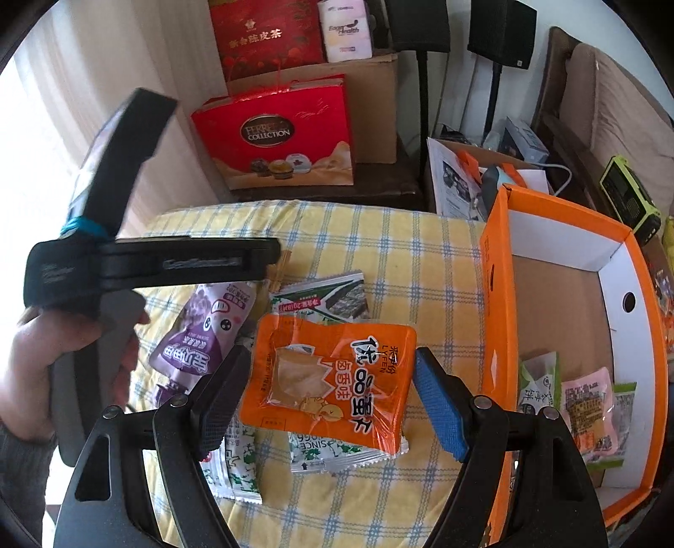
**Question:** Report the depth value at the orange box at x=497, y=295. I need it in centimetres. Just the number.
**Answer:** 13.9

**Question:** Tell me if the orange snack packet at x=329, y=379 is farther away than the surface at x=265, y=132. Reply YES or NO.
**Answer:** NO

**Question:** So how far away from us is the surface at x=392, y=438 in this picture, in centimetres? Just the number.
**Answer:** 9.1

